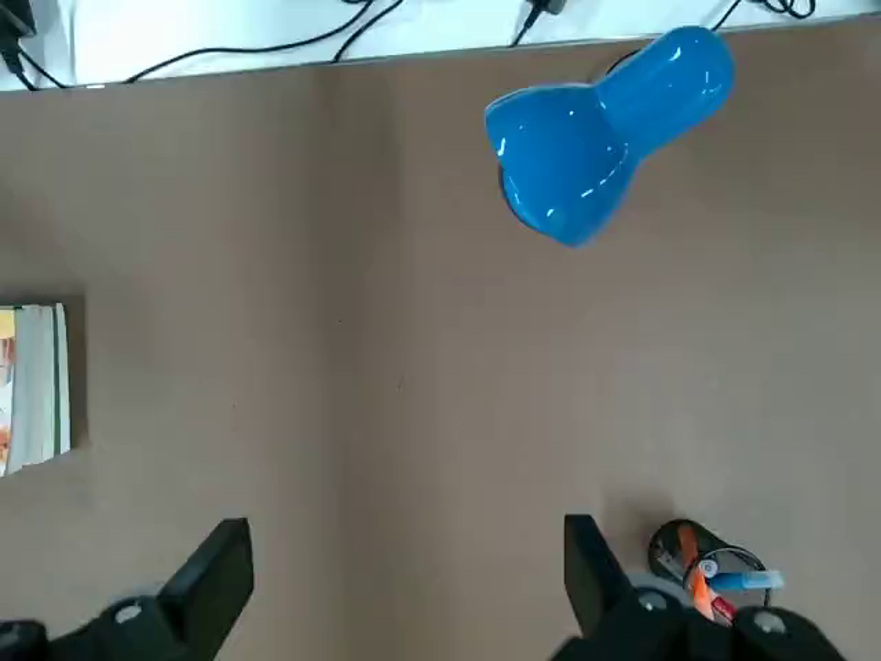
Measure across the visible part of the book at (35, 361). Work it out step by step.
Actual size ~ 16.8 cm
Opposite edges: (35, 305), (35, 463)
Size in pixels = 463 - 305 = 158 px
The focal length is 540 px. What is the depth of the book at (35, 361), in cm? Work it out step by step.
Depth = focal length * actual size / size in pixels = 540 * 16.8 / 158 = 57.4 cm
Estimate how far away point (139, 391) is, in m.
0.610
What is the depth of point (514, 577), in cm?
62.0
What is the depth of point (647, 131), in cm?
30.8
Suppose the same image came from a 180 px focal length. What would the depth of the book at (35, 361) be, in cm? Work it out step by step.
Depth = focal length * actual size / size in pixels = 180 * 16.8 / 158 = 19.1 cm
